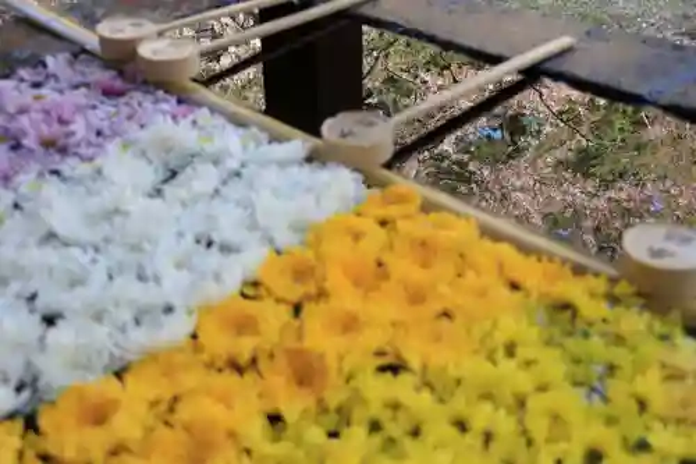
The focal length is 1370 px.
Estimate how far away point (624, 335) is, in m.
1.154
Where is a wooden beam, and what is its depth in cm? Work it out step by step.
Position in the image: (312, 71)
Edge pixels: (302, 130), (322, 20)
Apparent size = sqrt((322 - 302)^2 + (130 - 20)^2) = 112 px
Real size: about 14.4 cm
Distance = focal length * real size / apparent size = 1370 * 14.4 / 112 = 176.1 cm
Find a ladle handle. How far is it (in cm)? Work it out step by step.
Position in the image: (486, 78)
Edge pixels: (393, 120), (574, 38)
Apparent size = sqrt((574 - 393)^2 + (120 - 38)^2) = 199 px
Real size: about 21.6 cm
Distance = focal length * real size / apparent size = 1370 * 21.6 / 199 = 148.7 cm
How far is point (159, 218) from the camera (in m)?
1.307
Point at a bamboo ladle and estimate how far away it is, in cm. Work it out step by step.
Position in the image: (380, 128)
Edge pixels: (325, 151), (572, 39)
Apparent size = sqrt((572 - 325)^2 + (151 - 39)^2) = 271 px
Real size: about 27.6 cm
Distance = focal length * real size / apparent size = 1370 * 27.6 / 271 = 139.5 cm
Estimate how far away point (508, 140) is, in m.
2.306
